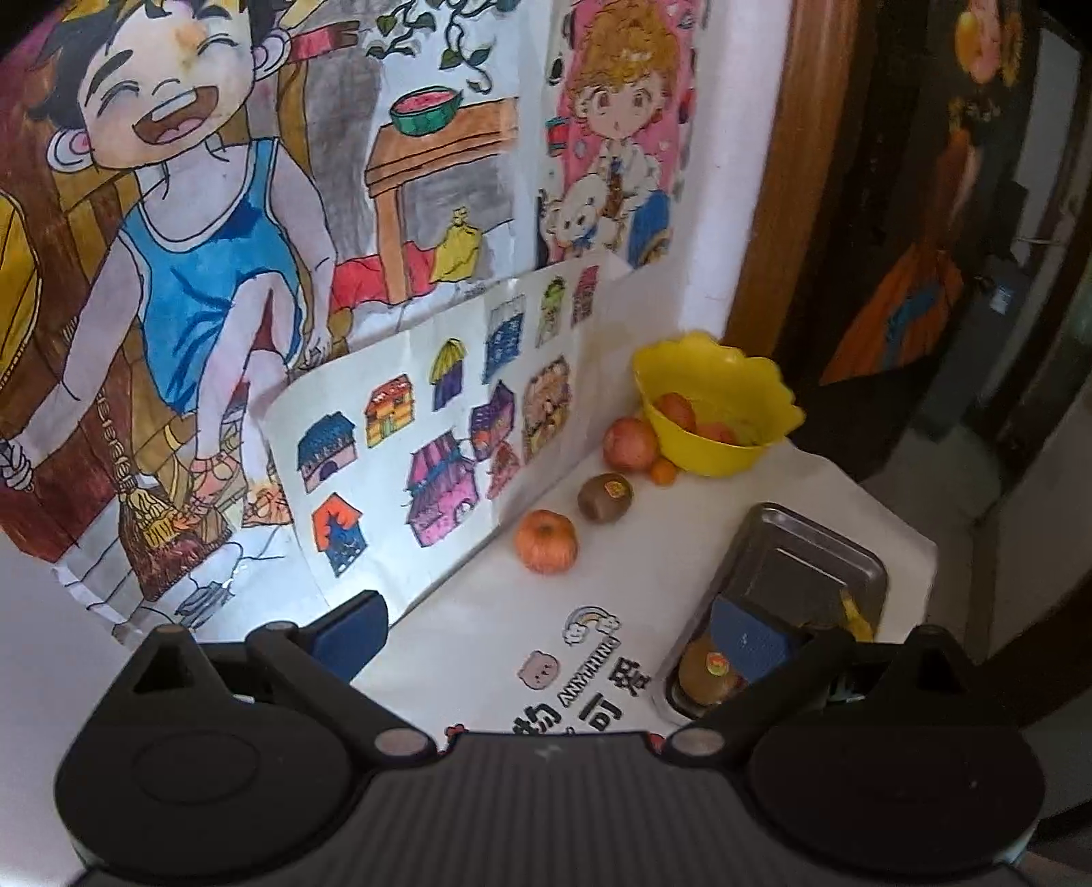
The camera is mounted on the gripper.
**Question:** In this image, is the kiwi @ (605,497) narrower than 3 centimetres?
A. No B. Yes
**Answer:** A

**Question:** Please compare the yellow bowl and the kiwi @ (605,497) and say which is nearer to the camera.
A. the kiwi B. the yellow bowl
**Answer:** A

